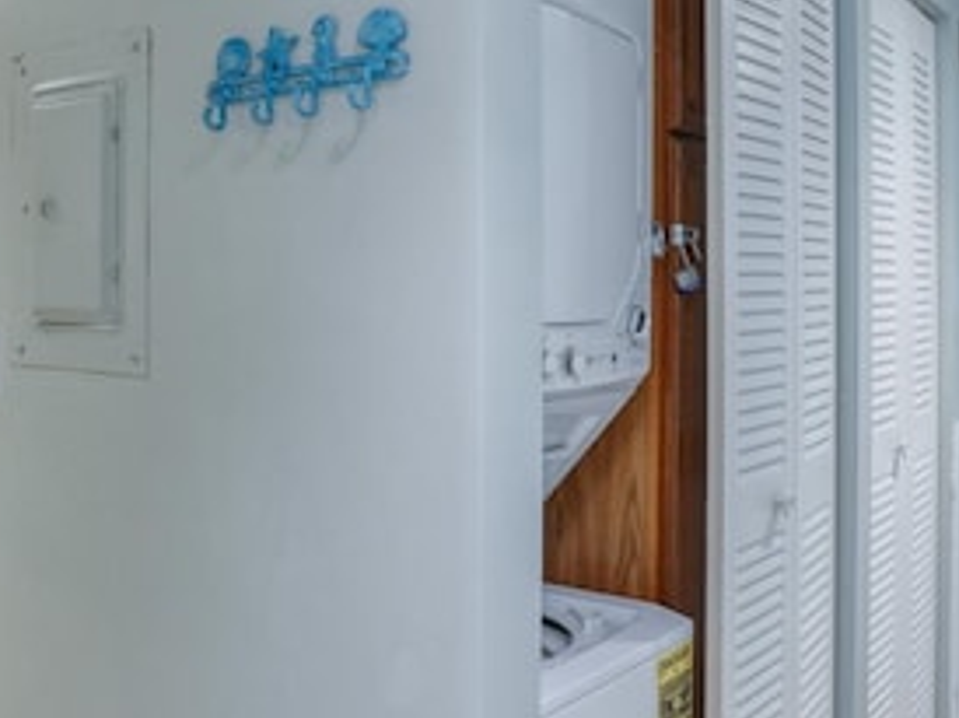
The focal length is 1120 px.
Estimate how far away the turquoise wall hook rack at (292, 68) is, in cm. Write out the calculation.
Opposite edges: (205, 87), (410, 53)
Real size ≈ 23.6 cm
Size in pixels = sqrt((410 - 205)^2 + (87 - 53)^2) = 208 px
Distance from the camera = focal length * real size / size in pixels = 1120 * 23.6 / 208 = 127.1 cm
